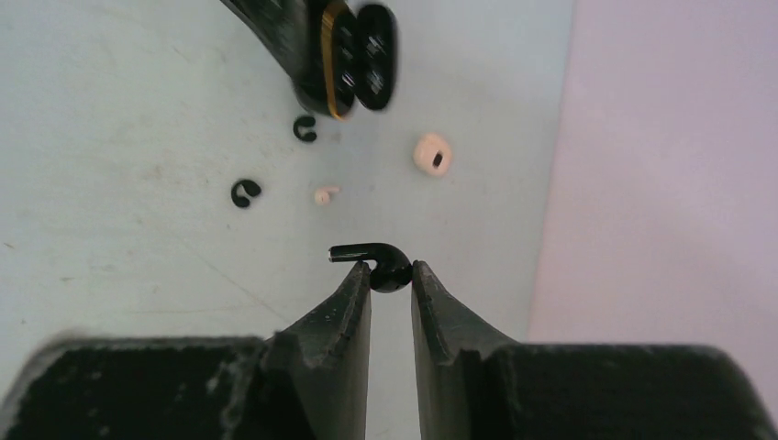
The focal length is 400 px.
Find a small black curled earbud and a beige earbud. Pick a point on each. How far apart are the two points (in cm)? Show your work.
Small black curled earbud: at (390, 275), depth ≈ 13.7 cm
Beige earbud: at (433, 155), depth ≈ 47.0 cm
Offset across the image ≈ 10.8 cm
Depth offset = 47.0 - 13.7 = 33.3 cm
Distance = sqrt(offset across the image^2 + depth offset^2) = sqrt(10.8^2 + 33.3^2) = 35.0 cm
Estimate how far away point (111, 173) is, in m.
0.292
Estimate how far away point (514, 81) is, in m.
0.592
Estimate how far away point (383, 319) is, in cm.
48.3
